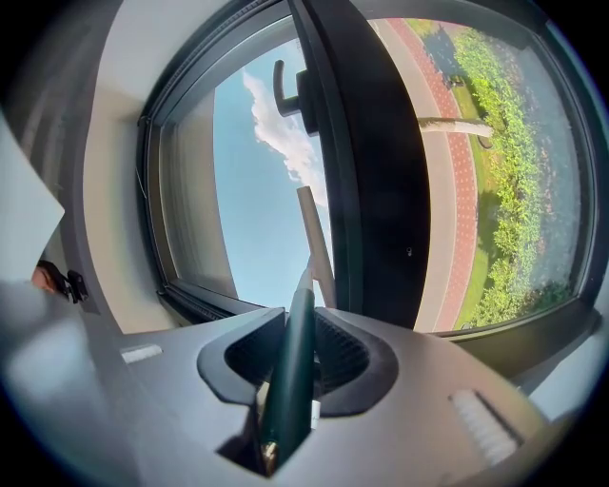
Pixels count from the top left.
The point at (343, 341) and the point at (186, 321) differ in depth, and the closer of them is the point at (343, 341).
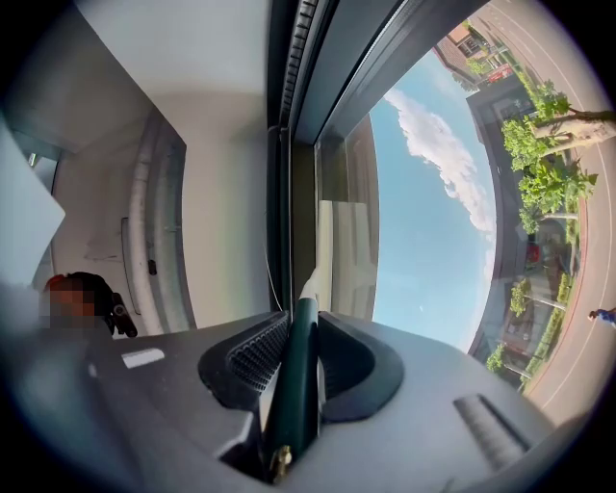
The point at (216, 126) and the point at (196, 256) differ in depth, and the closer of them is the point at (216, 126).
